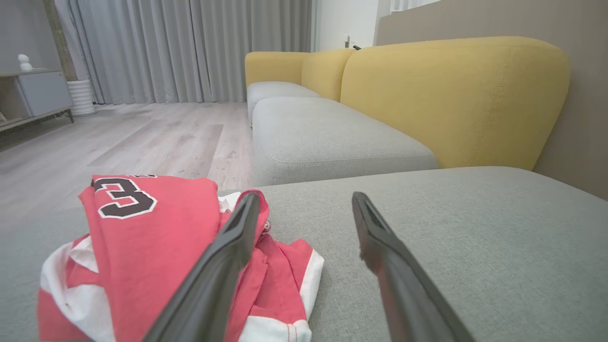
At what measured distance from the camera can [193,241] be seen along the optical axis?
0.611 ft

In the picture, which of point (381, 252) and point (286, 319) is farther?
point (286, 319)

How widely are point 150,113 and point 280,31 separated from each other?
2.016 m

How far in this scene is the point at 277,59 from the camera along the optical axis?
2.626 metres

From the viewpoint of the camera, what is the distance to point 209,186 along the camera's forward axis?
30.3 cm

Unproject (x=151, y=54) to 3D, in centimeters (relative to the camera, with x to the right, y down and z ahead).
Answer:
(-198.6, -164.8, 293.3)

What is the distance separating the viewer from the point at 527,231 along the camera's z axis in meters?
0.305

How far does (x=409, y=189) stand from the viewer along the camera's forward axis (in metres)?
0.404

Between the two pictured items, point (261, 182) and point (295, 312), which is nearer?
point (295, 312)

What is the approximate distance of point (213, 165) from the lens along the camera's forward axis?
1374 mm

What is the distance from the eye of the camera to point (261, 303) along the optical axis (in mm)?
189

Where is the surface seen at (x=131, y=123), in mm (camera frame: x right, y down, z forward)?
(-1676, -566, 2203)

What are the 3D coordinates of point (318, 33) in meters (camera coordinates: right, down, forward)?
(0.170, -1.888, 2.933)

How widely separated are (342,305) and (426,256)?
0.388ft

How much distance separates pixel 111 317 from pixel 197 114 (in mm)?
2806

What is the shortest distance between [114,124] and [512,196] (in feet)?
9.347

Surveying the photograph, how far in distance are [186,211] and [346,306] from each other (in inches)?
6.63

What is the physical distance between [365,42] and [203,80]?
2379 millimetres

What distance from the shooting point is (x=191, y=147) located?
5.423 feet

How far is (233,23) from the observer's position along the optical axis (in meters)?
3.011

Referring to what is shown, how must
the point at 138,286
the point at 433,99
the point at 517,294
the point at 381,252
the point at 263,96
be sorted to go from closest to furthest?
the point at 381,252, the point at 138,286, the point at 517,294, the point at 433,99, the point at 263,96

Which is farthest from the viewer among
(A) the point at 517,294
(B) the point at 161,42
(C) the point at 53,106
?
(B) the point at 161,42
